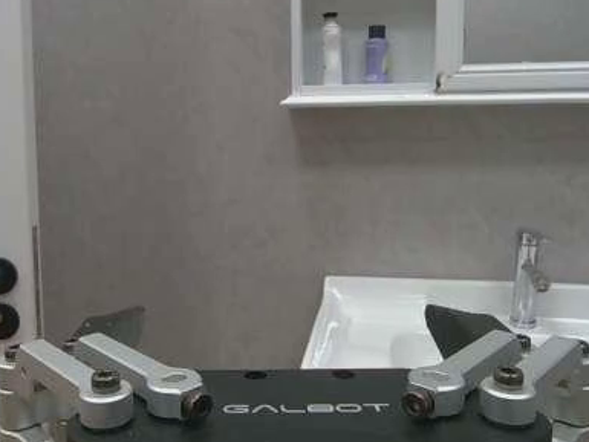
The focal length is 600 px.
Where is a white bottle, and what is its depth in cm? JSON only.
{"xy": [332, 32], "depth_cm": 121.0}
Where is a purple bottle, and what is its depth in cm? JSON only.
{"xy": [377, 48], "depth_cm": 121.2}
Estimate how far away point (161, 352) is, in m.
1.430
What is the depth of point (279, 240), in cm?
134.6
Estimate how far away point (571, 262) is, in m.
1.225
